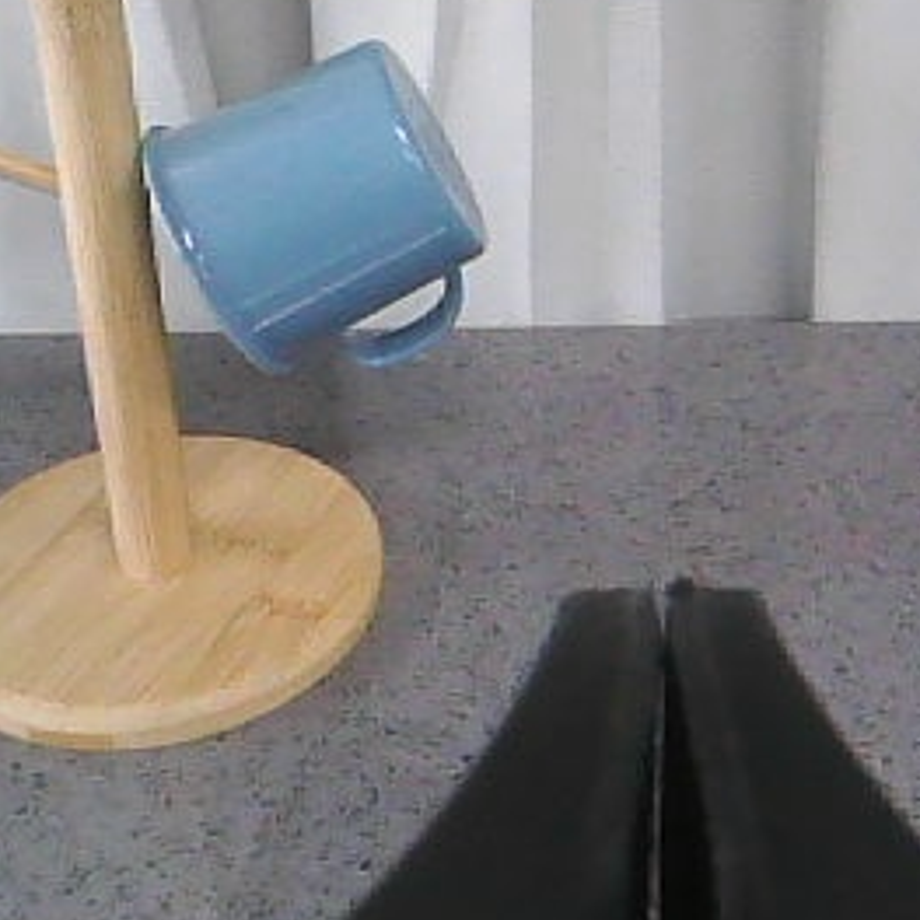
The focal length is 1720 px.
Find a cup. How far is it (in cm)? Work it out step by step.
Pixel: (320, 201)
Endpoints: (198, 278), (460, 170)
Span in the image = √((460 - 198)² + (278 - 170)²) = 283 px
Real span ≈ 7.4 cm
Distance = focal length · real span / span in the image = 1720 · 7.4 / 283 = 45.0 cm
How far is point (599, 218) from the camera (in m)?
0.650
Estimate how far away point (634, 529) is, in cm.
55.8
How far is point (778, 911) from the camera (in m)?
0.075
